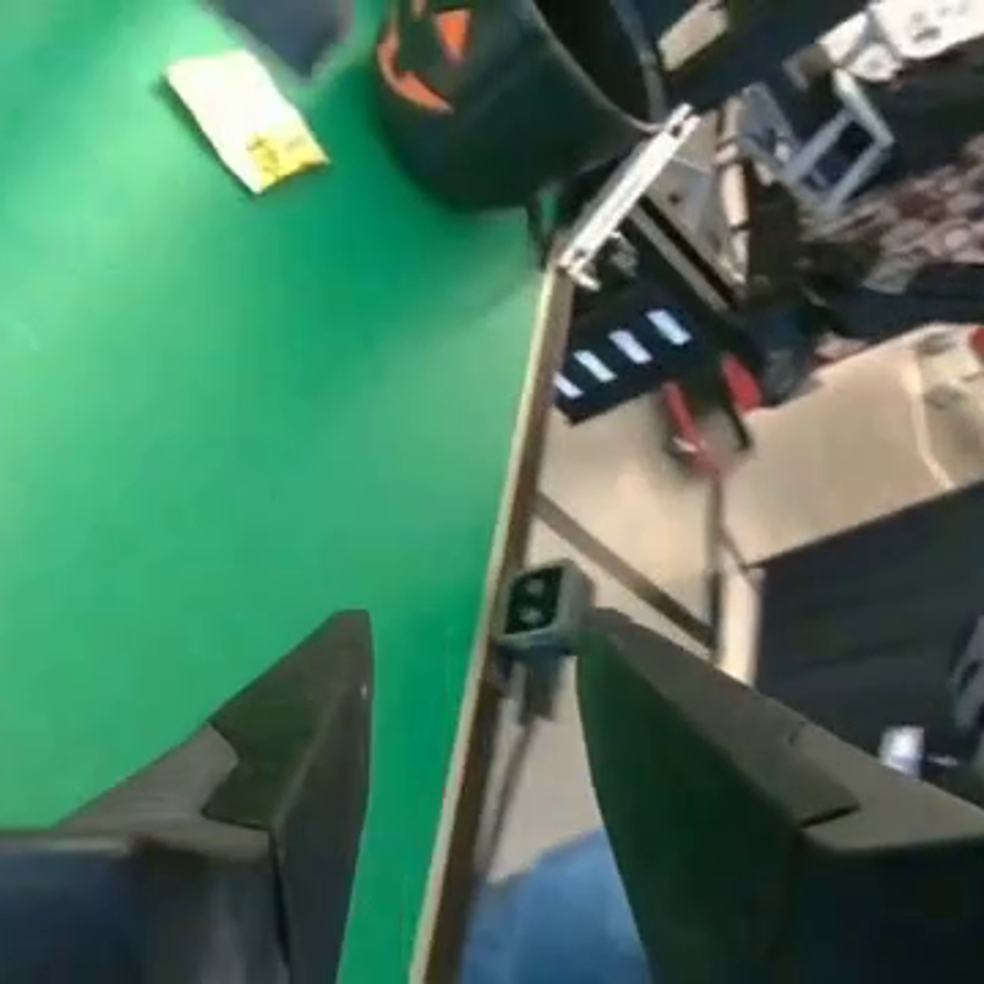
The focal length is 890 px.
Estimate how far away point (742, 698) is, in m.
0.08
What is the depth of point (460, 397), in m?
0.54
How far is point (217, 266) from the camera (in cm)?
44.6
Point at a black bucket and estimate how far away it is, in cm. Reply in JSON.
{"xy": [523, 94], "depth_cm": 50.0}
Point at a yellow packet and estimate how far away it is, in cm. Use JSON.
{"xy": [250, 121], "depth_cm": 49.2}
